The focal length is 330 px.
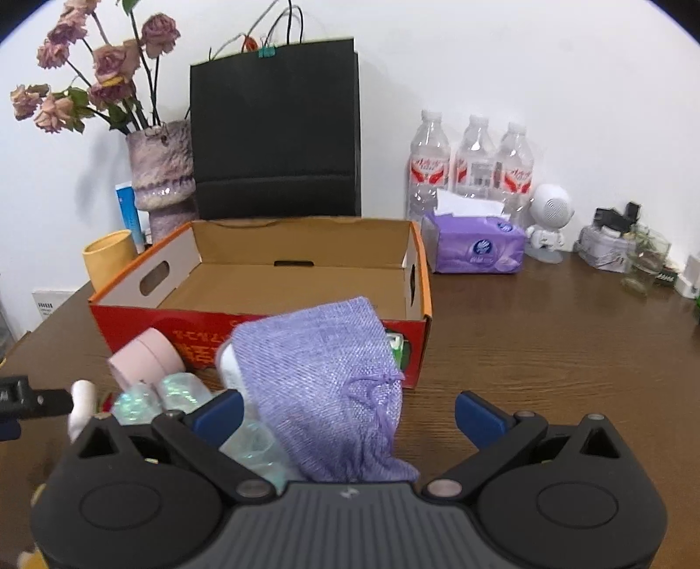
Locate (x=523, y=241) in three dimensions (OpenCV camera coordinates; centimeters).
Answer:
(24.4, -10.6, 40.6)

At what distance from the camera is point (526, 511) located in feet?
0.145

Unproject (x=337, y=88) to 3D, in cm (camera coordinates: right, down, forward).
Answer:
(-1.7, -29.9, 35.1)

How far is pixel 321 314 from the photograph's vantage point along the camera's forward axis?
8.51 inches

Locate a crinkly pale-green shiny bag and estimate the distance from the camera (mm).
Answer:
(175, 391), 173 mm

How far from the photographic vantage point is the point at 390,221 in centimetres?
41.3

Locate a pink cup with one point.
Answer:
(147, 358)

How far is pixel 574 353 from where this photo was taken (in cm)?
29.2

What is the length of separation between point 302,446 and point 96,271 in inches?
17.95

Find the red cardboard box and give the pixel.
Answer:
(280, 280)

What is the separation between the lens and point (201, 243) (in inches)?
18.02

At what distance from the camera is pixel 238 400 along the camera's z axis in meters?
0.120

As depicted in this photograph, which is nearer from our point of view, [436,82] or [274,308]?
[274,308]

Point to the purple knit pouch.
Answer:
[326,393]

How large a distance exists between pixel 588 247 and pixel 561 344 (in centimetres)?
33.5

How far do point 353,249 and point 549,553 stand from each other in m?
0.427

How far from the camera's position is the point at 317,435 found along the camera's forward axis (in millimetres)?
166

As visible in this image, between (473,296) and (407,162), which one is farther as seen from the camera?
(407,162)

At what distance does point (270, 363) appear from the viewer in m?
0.190

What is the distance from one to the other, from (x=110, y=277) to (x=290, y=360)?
1.354 ft

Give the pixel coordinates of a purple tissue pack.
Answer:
[477, 247]

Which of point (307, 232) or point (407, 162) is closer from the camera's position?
point (307, 232)
